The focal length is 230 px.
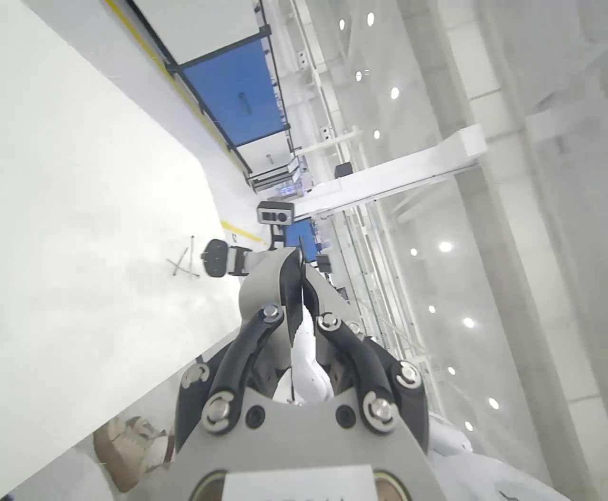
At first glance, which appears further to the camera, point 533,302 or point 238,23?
point 533,302

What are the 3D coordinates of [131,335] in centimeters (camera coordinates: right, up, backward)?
(-25.0, -10.4, -31.2)

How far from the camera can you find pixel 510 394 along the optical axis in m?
2.943

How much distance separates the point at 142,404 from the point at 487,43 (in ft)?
14.825

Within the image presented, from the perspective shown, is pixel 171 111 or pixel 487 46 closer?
pixel 171 111

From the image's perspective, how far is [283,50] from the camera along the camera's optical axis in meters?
4.051

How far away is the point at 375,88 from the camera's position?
13.374 feet

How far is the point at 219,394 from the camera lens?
63 mm

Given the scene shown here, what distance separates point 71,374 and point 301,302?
0.290 m

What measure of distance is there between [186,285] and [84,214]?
0.215 metres

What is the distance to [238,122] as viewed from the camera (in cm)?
277.3

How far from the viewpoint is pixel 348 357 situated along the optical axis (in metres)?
0.078

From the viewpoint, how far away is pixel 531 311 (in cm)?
262.2

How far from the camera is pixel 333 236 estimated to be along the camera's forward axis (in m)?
5.374

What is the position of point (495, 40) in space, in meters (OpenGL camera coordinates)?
(2.235, 2.601, -2.323)

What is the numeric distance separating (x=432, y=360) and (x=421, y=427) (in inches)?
220.33

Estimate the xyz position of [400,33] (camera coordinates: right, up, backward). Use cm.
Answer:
(157.6, 369.9, -332.0)

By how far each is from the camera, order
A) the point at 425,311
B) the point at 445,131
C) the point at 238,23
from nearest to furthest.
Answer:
the point at 238,23 < the point at 445,131 < the point at 425,311

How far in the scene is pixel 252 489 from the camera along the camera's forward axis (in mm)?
46

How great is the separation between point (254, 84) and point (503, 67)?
2.860 meters

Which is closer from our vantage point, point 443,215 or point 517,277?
point 517,277

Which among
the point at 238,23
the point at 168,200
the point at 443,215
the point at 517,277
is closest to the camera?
the point at 168,200

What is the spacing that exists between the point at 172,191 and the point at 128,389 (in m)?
0.437
